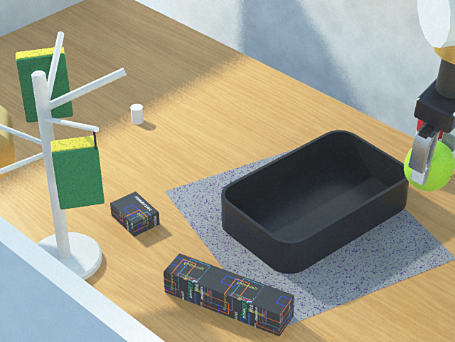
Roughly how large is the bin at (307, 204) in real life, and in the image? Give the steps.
True size ≈ 29.3 cm
Edge pixels: (237, 241), (396, 158)
Size in the image = √((396 − 237)² + (241 − 158)²) = 179 px
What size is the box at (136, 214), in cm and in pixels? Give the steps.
True size ≈ 7.1 cm
Edge pixels: (120, 198), (150, 229)
Size in the image = √((150 − 120)² + (229 − 198)²) = 43 px
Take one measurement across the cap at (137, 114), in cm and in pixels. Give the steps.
True size ≈ 3.6 cm
Edge pixels: (137, 104), (137, 124)
Size in the image = 124 − 104 = 20 px
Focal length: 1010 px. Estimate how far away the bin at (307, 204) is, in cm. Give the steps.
Distance from the camera = focal length × true size / size in the image = 1010 × 29.3 / 179 = 165.3 cm
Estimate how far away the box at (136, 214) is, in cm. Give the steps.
Distance from the camera = focal length × true size / size in the image = 1010 × 7.1 / 43 = 166.8 cm
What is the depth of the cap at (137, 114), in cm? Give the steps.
Distance from the camera = focal length × true size / size in the image = 1010 × 3.6 / 20 = 181.8 cm
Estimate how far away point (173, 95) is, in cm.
189.4
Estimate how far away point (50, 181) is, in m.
1.43
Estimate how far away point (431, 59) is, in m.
1.93
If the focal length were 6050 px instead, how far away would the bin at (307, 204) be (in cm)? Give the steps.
Distance from the camera = focal length × true size / size in the image = 6050 × 29.3 / 179 = 990.3 cm
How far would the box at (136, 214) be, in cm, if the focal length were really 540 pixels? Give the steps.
Distance from the camera = focal length × true size / size in the image = 540 × 7.1 / 43 = 89.2 cm
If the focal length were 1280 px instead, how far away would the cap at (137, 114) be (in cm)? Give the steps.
Distance from the camera = focal length × true size / size in the image = 1280 × 3.6 / 20 = 230.4 cm
